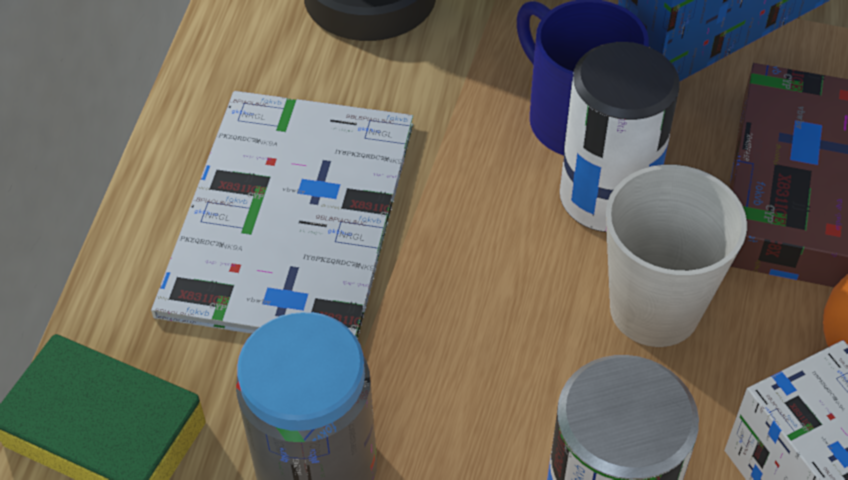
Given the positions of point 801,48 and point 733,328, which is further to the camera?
point 801,48

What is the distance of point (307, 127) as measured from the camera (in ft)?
3.127

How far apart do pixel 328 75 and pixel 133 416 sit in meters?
0.326

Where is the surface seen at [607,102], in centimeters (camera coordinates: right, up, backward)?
(11.2, 8.4, -81.2)

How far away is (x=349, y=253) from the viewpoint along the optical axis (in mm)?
885

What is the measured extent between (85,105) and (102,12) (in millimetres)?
92

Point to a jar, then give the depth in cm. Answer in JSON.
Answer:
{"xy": [307, 400], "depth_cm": 68.9}

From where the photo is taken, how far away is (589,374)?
710 millimetres

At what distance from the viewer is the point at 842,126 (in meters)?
0.913

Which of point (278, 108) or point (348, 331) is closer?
point (348, 331)

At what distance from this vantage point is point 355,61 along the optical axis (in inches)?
39.61

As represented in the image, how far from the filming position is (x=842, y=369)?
751mm

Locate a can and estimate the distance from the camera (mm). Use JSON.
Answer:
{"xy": [615, 124], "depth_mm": 815}

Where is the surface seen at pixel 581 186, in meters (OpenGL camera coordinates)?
(0.104, 0.035, -0.876)

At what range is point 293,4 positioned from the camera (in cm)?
104.4

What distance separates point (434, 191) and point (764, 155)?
0.741ft

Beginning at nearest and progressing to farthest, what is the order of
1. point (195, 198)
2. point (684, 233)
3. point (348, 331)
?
point (348, 331) → point (684, 233) → point (195, 198)

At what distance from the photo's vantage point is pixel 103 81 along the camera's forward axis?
1.311 meters

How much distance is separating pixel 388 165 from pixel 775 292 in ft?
0.906
